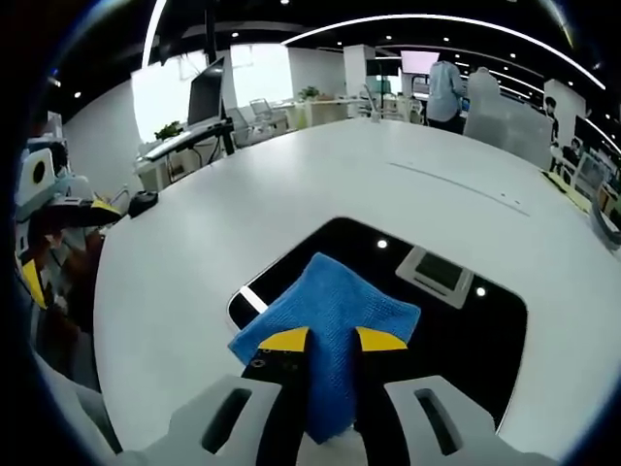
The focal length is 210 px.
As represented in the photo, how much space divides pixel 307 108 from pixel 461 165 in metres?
3.72

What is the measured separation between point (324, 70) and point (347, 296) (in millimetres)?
6610

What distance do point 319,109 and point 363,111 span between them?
5.298 ft

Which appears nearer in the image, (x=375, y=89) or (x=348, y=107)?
(x=375, y=89)

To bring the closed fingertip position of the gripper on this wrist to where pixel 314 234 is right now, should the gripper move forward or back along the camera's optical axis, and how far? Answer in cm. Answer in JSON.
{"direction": "forward", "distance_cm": 8.9}

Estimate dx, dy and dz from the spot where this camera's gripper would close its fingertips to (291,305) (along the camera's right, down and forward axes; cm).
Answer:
(-3.2, -1.0, 0.2)

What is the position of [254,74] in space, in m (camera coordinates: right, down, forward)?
(-1.636, -3.935, 3.580)

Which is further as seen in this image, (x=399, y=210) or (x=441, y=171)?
(x=441, y=171)

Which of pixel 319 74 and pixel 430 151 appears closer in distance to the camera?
pixel 430 151

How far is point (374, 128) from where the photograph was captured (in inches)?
26.50

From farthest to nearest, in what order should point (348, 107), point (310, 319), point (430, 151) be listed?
point (348, 107) > point (430, 151) > point (310, 319)

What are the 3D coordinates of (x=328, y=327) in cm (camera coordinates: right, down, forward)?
(0.4, 5.4, 11.4)

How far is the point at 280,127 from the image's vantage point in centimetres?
391.3

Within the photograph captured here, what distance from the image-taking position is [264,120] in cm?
329.2

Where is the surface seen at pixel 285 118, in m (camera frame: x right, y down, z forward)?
(-0.798, -2.572, 3.877)

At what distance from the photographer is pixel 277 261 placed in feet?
0.63

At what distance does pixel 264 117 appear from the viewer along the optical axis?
10.932 ft

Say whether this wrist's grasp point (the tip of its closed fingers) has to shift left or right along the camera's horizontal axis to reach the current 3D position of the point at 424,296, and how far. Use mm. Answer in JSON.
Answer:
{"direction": "right", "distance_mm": 71}

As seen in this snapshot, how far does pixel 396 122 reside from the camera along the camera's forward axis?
79.3 cm

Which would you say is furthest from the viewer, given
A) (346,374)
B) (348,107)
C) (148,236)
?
(348,107)

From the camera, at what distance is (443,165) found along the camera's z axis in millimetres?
365

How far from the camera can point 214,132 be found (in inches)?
20.84

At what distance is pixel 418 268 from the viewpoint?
168mm

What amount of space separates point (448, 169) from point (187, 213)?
51.3 centimetres

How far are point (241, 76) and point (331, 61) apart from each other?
287.3cm

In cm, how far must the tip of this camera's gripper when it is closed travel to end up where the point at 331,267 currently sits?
3.8
